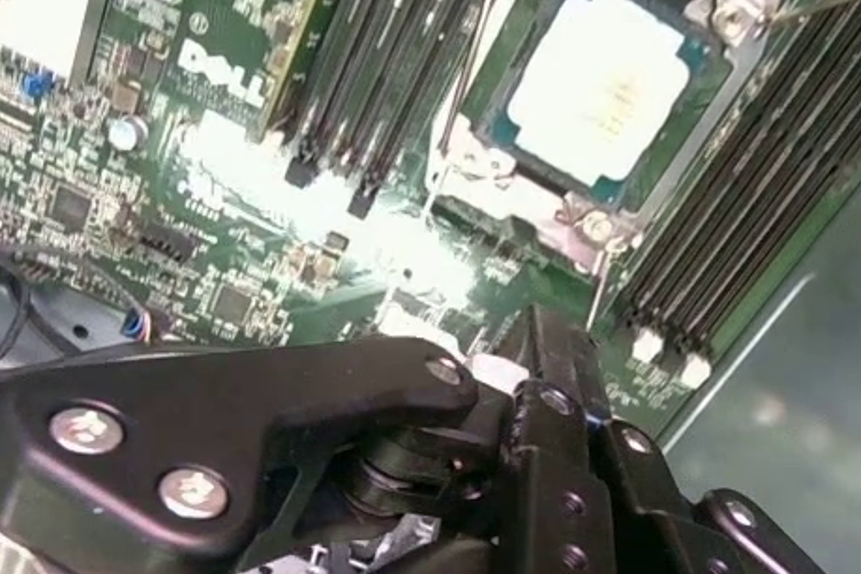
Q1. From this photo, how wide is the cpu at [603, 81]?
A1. About 0.043 m across.

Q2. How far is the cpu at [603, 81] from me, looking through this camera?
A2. It's roughly 0.217 m from the lens.

